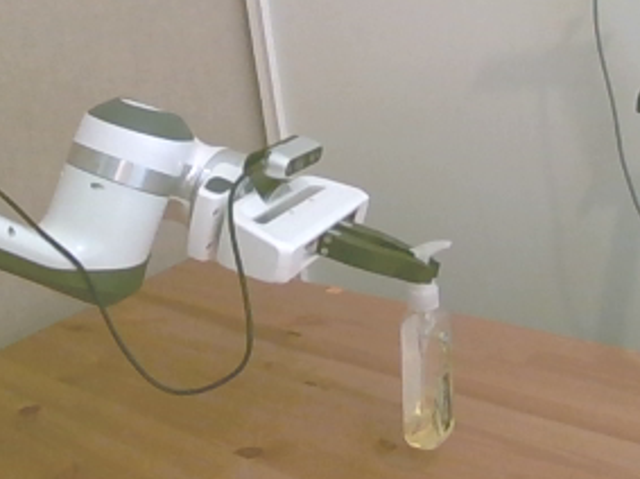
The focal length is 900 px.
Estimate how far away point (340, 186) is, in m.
0.900
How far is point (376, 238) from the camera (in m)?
0.810
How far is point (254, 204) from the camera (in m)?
0.794
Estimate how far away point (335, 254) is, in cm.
79.6
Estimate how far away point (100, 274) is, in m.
0.748
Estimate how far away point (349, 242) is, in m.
0.791
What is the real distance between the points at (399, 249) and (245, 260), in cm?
14.1
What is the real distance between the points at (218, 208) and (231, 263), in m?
0.048
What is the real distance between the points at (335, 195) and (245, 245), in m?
0.155
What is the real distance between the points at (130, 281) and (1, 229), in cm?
13.0
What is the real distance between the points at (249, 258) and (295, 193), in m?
0.134
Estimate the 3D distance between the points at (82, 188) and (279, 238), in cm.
16.9
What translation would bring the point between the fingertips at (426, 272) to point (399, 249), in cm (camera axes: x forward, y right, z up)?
0.7, -2.3, 1.9
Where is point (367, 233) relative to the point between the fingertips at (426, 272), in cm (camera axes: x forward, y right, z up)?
2.6, -5.0, 3.2
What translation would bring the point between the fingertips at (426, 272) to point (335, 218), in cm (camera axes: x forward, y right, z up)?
3.3, -7.9, 4.5
